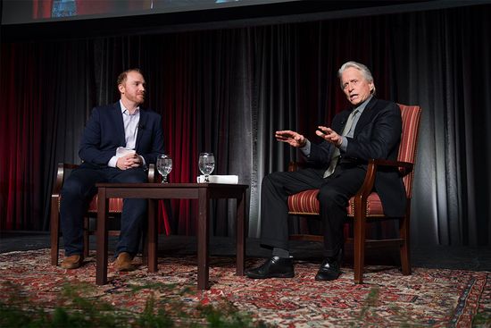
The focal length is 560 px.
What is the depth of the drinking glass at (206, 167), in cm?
266.4
